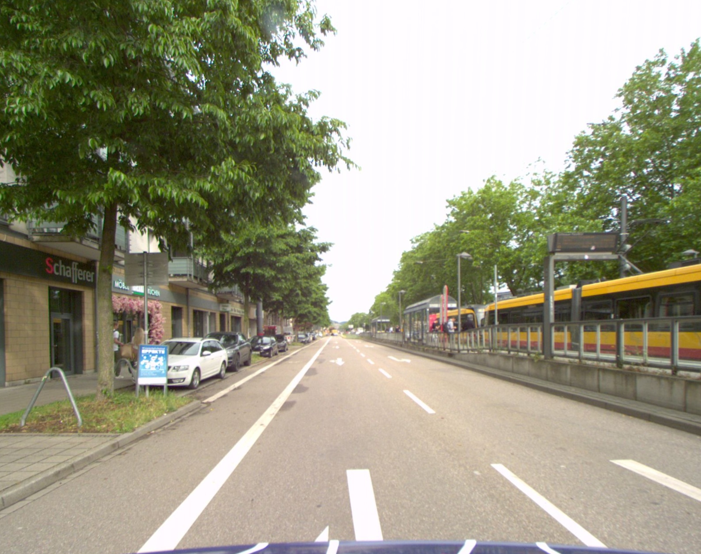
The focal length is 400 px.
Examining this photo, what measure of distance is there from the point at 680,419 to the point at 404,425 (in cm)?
417

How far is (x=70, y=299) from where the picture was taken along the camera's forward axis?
13900 mm

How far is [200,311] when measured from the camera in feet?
89.9

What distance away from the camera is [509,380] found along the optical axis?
11358mm

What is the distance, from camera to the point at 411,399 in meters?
9.51

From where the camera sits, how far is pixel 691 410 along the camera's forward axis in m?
5.94

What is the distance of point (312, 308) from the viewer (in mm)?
49154

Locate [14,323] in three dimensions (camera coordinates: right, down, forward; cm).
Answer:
(-942, 129, 1085)

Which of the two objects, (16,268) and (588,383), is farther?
(16,268)

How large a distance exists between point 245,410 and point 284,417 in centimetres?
124

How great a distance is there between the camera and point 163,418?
7.39m

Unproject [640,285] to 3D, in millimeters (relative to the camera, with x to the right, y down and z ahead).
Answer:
(10616, 403, 15439)

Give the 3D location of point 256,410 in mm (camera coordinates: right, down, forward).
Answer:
(-2145, 2991, 8650)

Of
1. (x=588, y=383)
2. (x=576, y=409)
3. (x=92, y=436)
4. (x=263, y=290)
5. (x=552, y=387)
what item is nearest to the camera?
(x=92, y=436)

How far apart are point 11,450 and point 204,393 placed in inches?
253

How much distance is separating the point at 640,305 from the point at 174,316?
23.5m

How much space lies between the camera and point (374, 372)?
51.6 feet

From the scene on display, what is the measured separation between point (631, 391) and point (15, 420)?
11283 mm

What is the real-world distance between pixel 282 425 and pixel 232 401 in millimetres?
3392

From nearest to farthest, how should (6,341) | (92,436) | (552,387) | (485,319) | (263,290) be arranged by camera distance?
(92,436)
(552,387)
(6,341)
(263,290)
(485,319)

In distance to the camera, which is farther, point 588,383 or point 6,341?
point 6,341

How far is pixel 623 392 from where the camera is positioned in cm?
734

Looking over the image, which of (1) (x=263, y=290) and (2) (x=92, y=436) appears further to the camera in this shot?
(1) (x=263, y=290)
